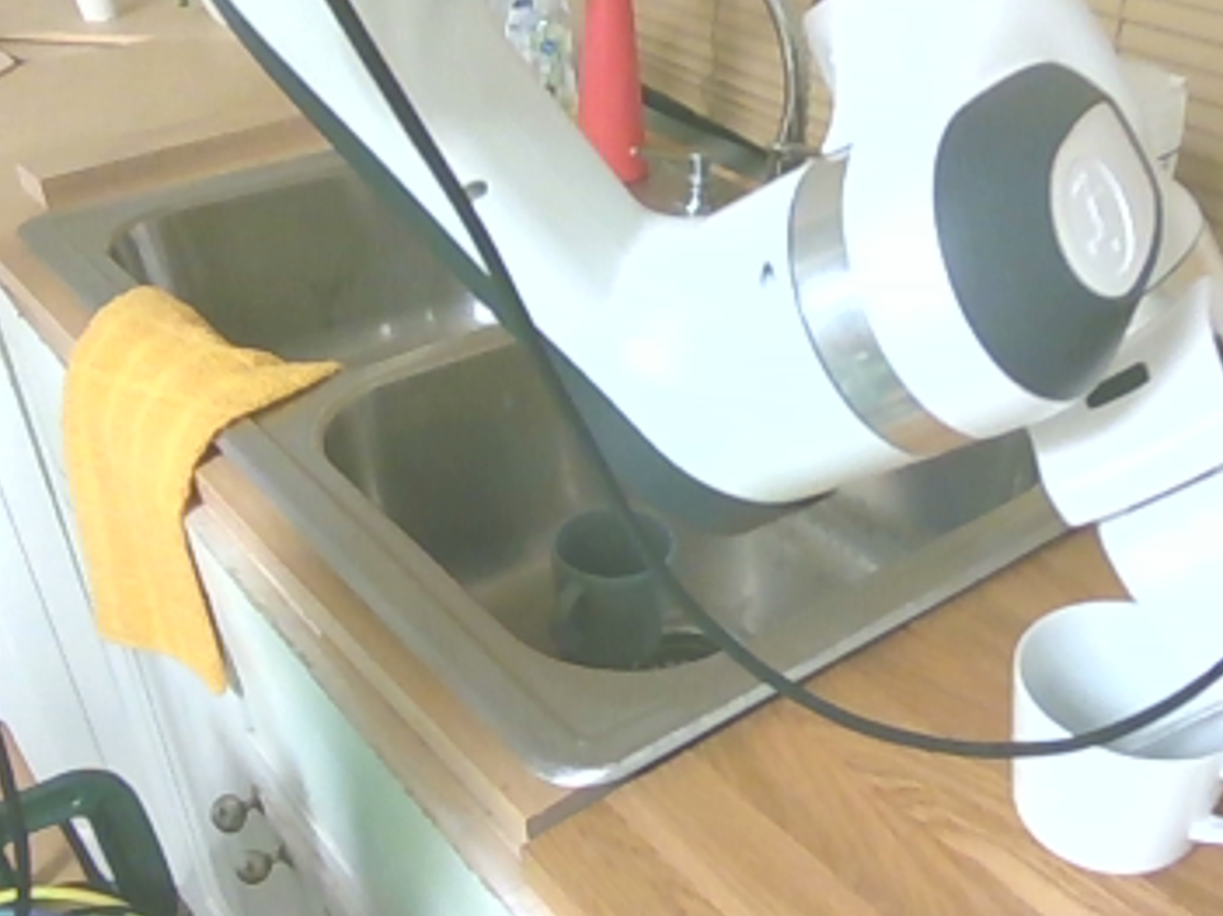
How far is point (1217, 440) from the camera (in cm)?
40.7
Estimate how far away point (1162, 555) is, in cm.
42.4
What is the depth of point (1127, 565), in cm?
43.0
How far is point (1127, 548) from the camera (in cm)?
43.0
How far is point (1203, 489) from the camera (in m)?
0.421
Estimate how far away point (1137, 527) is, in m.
0.429
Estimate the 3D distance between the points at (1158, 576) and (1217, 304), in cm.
9.1
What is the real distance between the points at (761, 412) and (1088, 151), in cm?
11.3
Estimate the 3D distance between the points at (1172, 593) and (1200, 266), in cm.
10.8
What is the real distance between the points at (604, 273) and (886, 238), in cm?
9.6
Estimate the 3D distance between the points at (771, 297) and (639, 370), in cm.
5.2
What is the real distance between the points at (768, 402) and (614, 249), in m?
0.071
